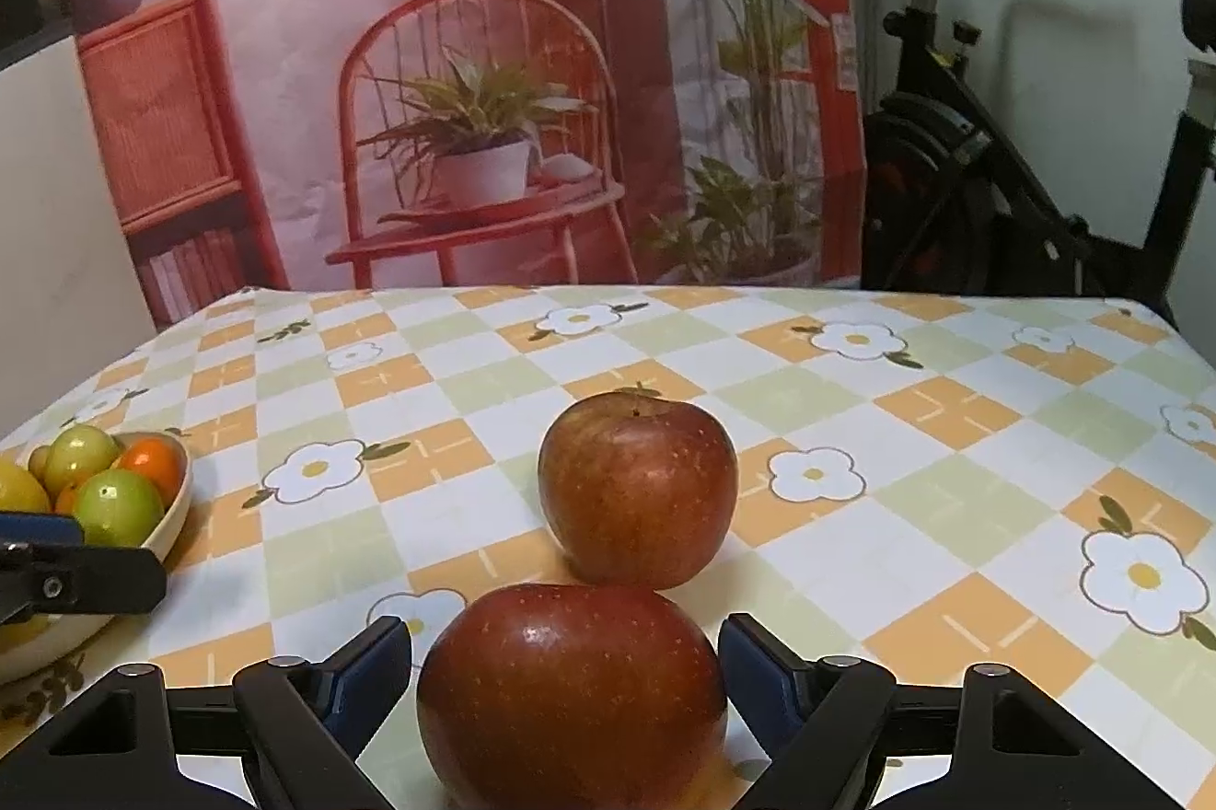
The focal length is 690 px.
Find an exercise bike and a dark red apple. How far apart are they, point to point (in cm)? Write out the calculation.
Exercise bike: pixel (962, 219), depth: about 104.5 cm
Dark red apple: pixel (640, 476), depth: about 19.3 cm
Difference in the image plane: about 83.5 cm
Depth difference = 104.5 - 19.3 = 85.2 cm
Distance = sqrt(difference in the image plane^2 + depth difference^2) = sqrt(83.5^2 + 85.2^2) = 119.3 cm
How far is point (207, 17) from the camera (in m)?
0.674
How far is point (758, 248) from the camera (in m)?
1.147
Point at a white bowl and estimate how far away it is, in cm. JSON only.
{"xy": [62, 634], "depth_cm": 20.8}
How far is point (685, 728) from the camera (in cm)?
11.6
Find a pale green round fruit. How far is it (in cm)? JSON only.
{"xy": [118, 505], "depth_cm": 24.8}
